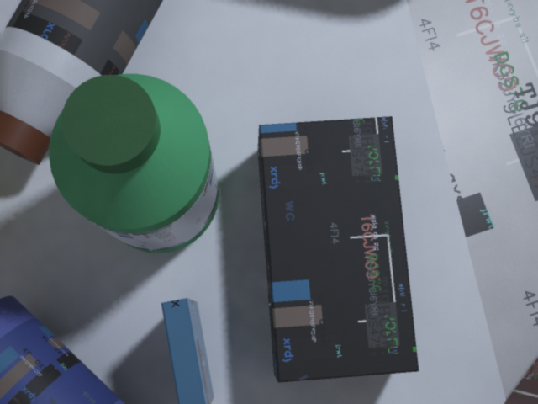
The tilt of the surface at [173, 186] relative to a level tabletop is 58 degrees.
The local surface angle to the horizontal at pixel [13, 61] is 36 degrees.
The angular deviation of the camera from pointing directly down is 10 degrees.
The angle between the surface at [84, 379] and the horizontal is 69 degrees.
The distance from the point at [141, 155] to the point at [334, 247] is 4.4 inches.
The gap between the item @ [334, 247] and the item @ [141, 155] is 0.8 inches.
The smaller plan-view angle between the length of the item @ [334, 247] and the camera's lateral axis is 86 degrees.
